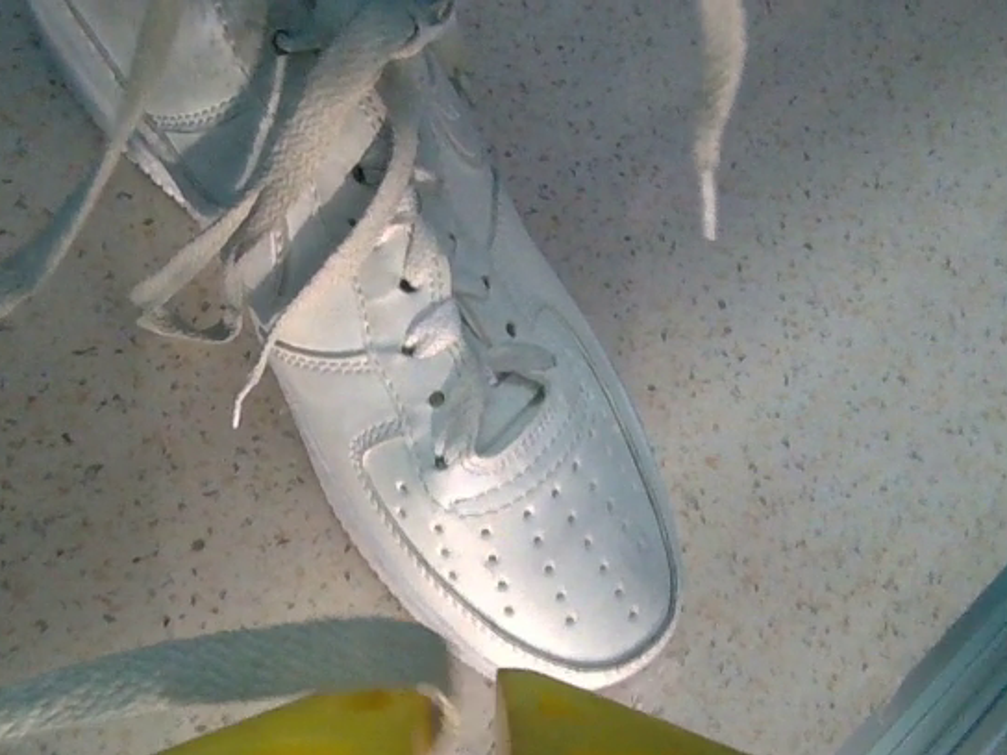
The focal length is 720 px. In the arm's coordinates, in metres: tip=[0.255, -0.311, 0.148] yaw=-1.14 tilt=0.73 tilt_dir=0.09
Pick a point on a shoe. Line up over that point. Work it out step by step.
Shoe: pixel (476, 439)
Going straight down, the gripper lands at: (340, 640)
Gap right in the image ≈ 0.020 m
Gap up in the image ≈ 0.049 m
Image right, in the arm's axes = (cos(yaw), sin(yaw)) = (cos(-1.14), sin(-1.14)) = (0.418, -0.909)
Image up, in the arm's axes = (-sin(yaw), cos(yaw)) = (0.909, 0.418)
Move = gap right × image right + gap up × image up = 0.020 × (0.418, -0.909) + 0.049 × (0.909, 0.418) = (0.053, 0.002) m
Target = tip + move = (0.255, -0.311) + (0.053, 0.002) = (0.308, -0.309) m
Length of the move = √(0.053² + 0.002²) = 0.053 m
Lined up already (within 0.02 m)? 0.053 ≥ 0.02, so no
